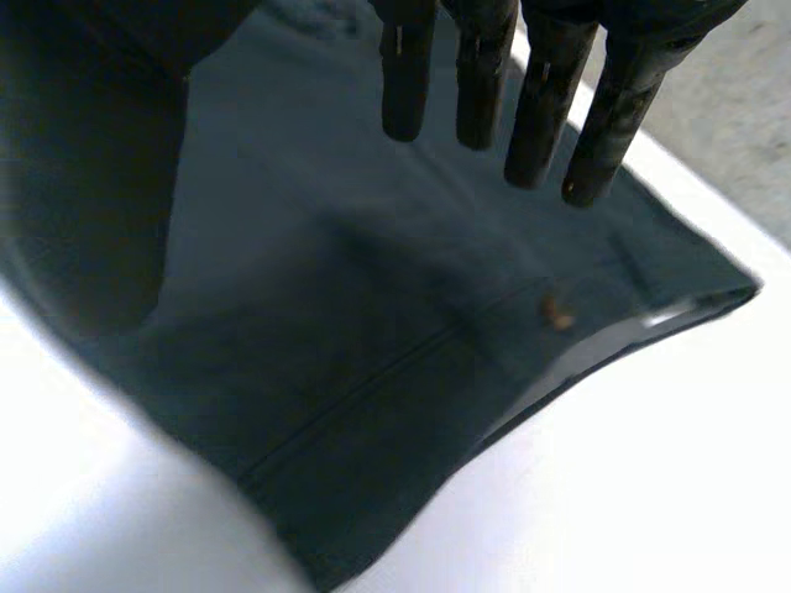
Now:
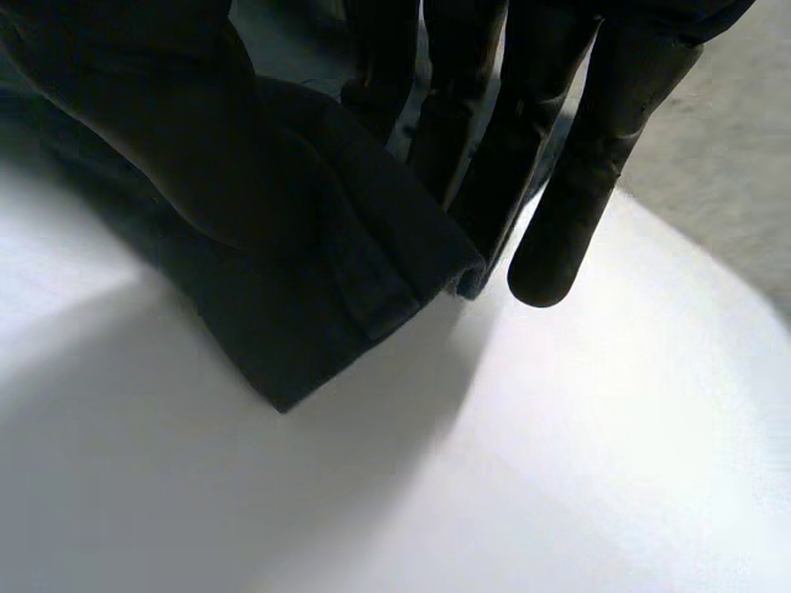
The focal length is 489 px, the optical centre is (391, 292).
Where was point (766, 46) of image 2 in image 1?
out of view
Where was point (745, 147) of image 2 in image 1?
out of view
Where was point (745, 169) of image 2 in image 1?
out of view
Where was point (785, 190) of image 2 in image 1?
out of view
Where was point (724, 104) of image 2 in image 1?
out of view
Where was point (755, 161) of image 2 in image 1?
out of view
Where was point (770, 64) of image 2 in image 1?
out of view
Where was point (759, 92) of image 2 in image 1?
out of view
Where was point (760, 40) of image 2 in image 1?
out of view
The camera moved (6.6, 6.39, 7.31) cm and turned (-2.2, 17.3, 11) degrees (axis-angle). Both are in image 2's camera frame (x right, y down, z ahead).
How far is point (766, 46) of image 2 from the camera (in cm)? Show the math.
Match in image 1: out of view, so can't triangulate
Depth ≈ 50.4 cm
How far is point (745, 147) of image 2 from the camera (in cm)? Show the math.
Match in image 1: out of view, so can't triangulate
Depth ≈ 54.7 cm
